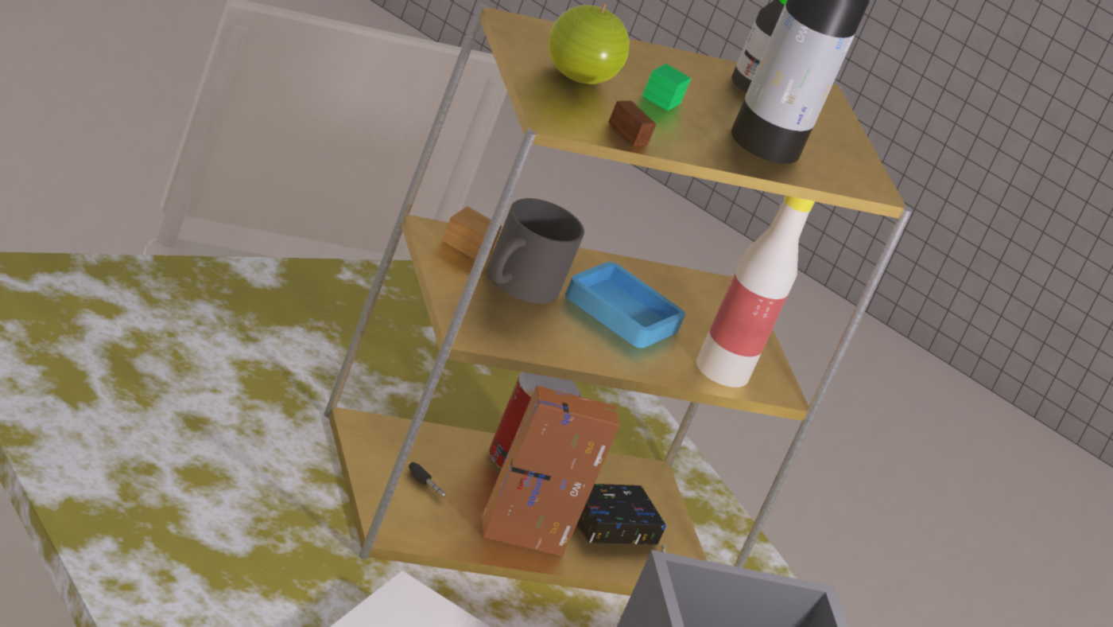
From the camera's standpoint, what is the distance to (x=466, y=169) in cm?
436.4

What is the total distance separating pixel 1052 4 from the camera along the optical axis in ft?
18.225

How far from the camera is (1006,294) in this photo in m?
5.766

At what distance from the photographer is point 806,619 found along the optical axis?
3091mm

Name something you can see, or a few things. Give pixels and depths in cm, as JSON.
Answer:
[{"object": "plug", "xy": [425, 478], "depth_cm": 336.2}, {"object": "bottle", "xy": [754, 298], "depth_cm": 318.4}]

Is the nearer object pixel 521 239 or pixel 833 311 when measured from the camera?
pixel 521 239

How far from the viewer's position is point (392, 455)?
133.60 inches

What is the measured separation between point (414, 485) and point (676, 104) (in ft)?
1.761

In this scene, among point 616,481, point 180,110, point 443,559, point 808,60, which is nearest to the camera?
point 808,60

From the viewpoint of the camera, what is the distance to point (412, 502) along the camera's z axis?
333.0 centimetres

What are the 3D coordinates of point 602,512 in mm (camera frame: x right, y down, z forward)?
(51, 219, 3390)

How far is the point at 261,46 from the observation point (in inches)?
165.27

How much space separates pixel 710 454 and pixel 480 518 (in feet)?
6.462

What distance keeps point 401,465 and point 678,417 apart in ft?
7.269

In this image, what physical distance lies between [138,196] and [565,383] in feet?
6.804

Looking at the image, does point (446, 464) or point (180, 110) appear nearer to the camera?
point (446, 464)

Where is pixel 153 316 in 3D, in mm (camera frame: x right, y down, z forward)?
(-458, 3, 3486)

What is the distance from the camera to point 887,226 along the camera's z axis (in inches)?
230.48
